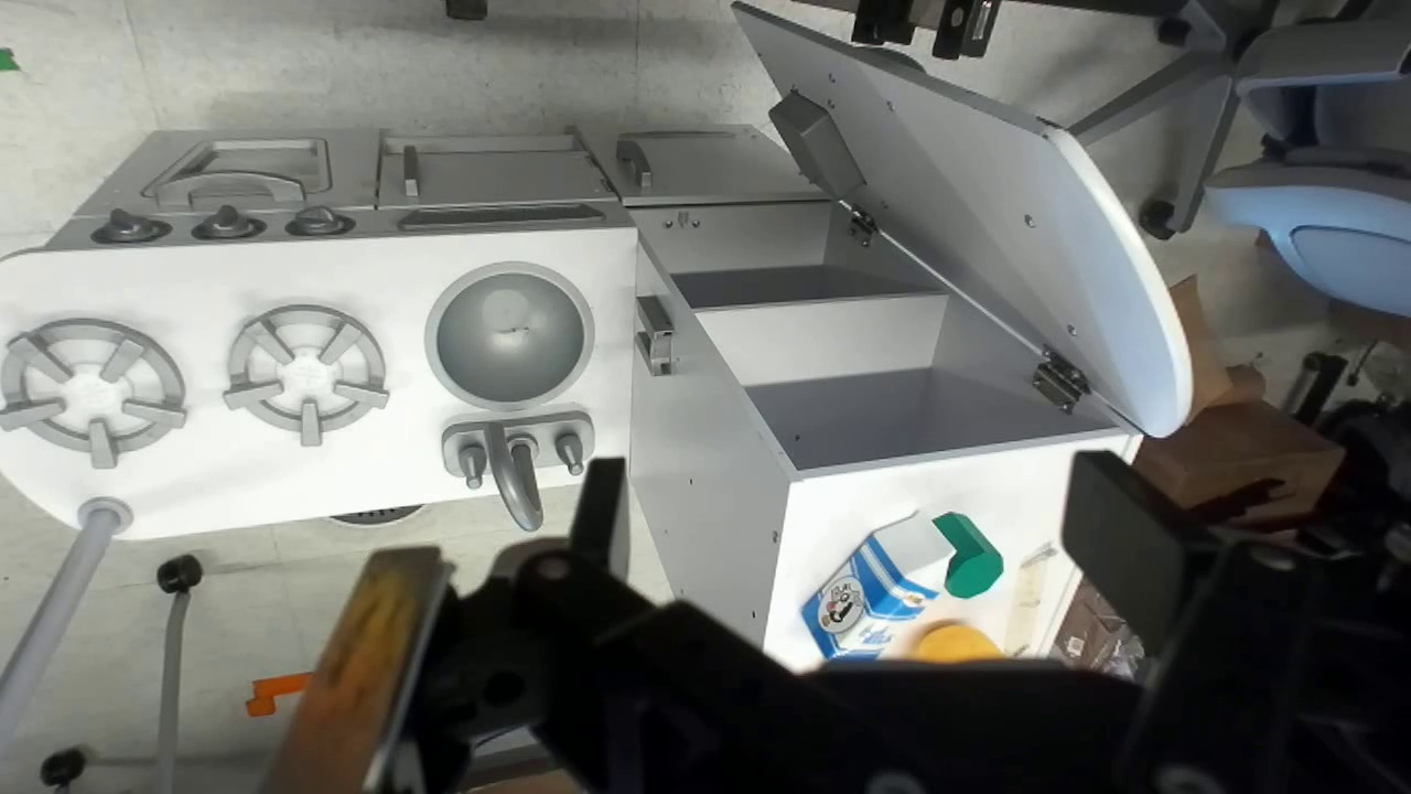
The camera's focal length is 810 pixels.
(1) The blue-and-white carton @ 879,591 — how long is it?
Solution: 4 in, roughly.
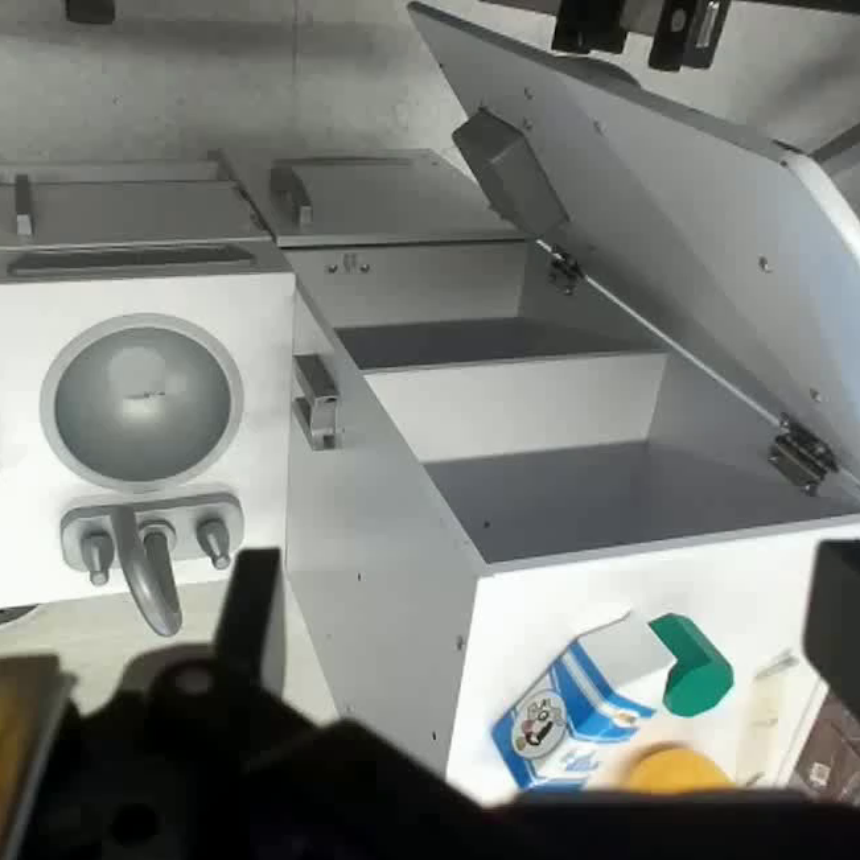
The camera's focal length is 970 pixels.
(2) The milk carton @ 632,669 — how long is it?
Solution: 5 in, roughly.
